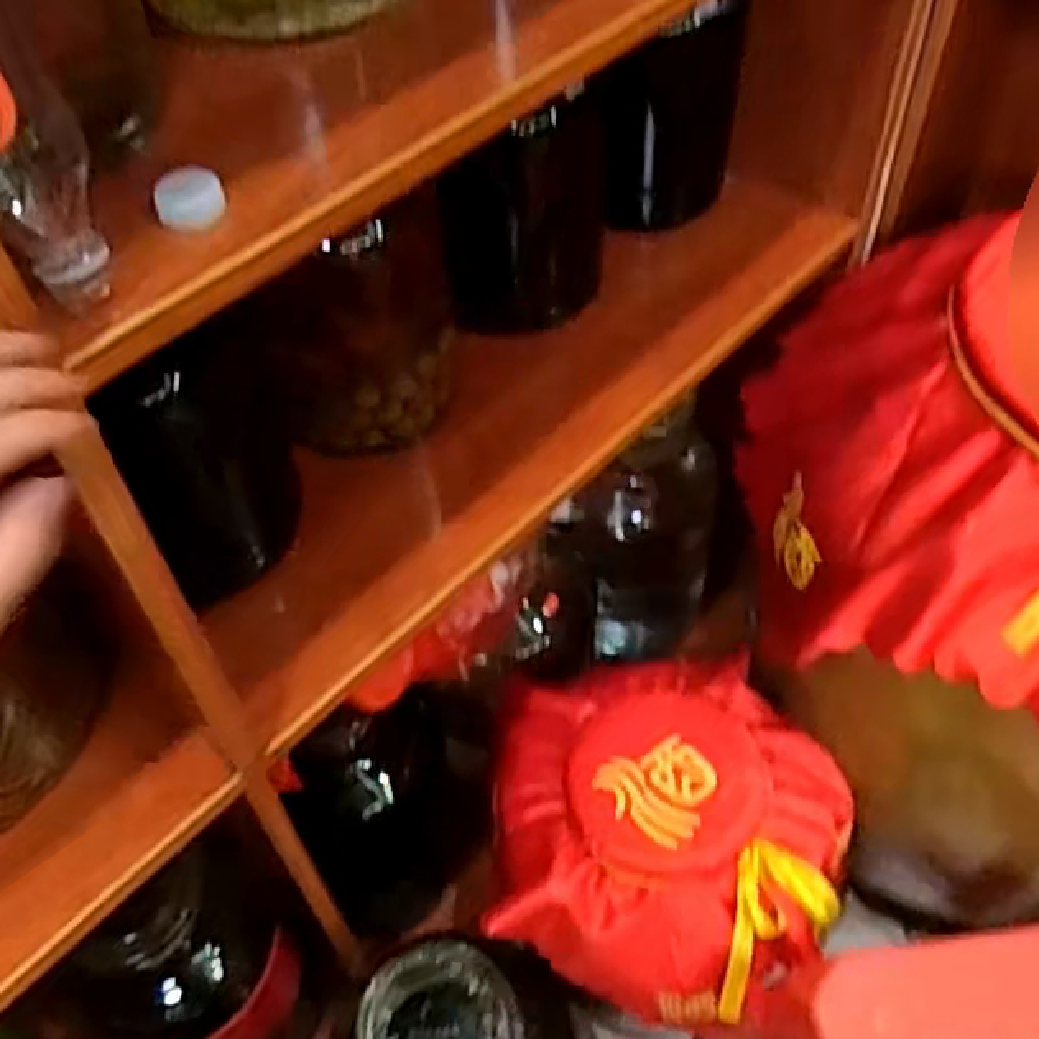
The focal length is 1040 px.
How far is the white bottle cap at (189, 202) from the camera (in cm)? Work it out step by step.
Endpoints: (151, 197), (226, 197)
Real size: about 3.6 cm
Size in pixels = 226 - 151 = 75 px
Depth = focal length * real size / size in pixels = 1040 * 3.6 / 75 = 49.9 cm
